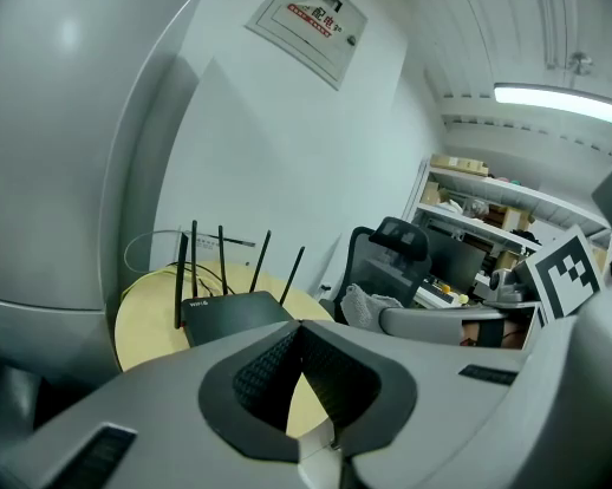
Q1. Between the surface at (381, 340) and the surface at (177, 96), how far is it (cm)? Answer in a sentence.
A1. The estimated distance from the surface at (381, 340) to the surface at (177, 96) is 89.3 cm.

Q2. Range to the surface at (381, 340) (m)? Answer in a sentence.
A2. Measured from the camera, the surface at (381, 340) is 0.076 m away.

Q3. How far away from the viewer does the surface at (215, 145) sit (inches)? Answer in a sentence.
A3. The surface at (215, 145) appears at a camera distance of 20.7 in.

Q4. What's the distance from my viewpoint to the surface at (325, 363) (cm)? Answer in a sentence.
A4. In camera coordinates, the surface at (325, 363) has a depth of 8.1 cm.

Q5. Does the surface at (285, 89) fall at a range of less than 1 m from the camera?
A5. Yep.

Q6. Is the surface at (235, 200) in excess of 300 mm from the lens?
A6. Yep.

